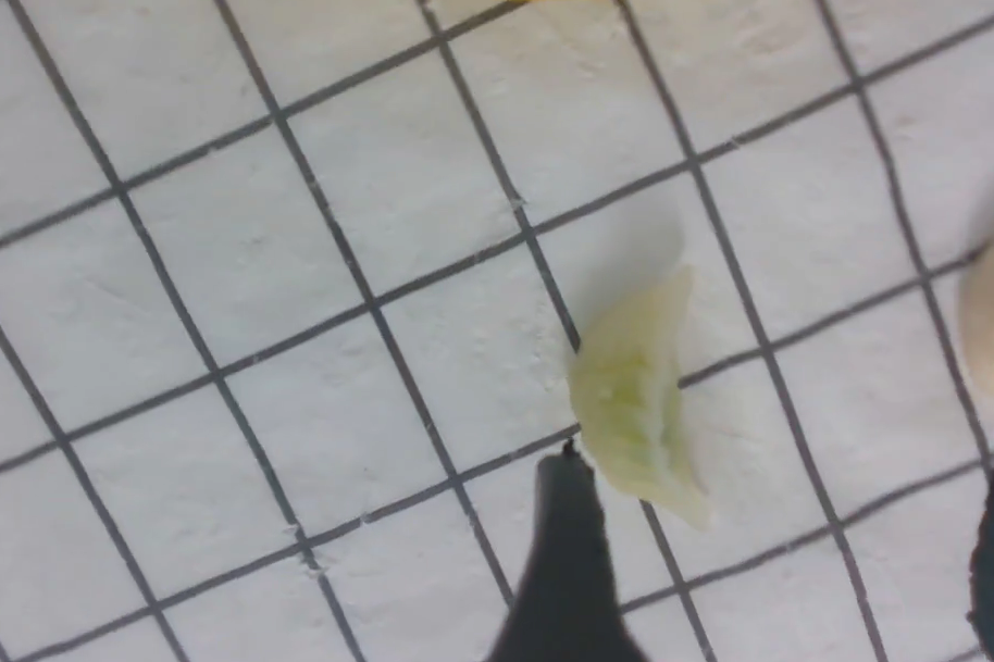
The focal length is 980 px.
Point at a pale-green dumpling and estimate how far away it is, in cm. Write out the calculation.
Position in the image: (626, 397)
Endpoints: (573, 406), (680, 398)
Size in the image = √((680 − 573)² + (406 − 398)²) = 107 px
Physical size ≈ 2.5 cm
Distance from the camera = focal length × physical size ÷ size in the image = 980 × 2.5 ÷ 107 = 22.9 cm
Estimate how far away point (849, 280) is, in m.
0.233
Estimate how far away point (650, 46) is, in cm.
22.1
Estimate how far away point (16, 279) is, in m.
0.225
